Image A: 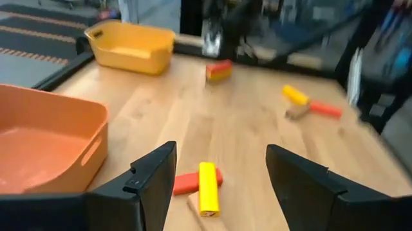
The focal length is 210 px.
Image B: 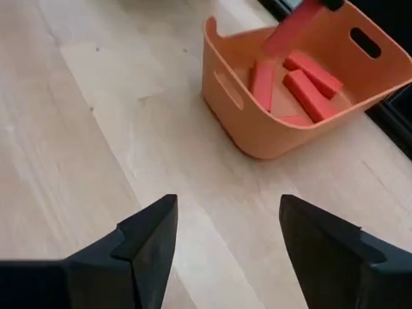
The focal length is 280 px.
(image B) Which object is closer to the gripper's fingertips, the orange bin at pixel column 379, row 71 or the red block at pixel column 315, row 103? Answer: red block
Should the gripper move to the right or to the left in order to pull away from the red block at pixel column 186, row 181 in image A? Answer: right
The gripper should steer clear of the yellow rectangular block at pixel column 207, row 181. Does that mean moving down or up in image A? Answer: up
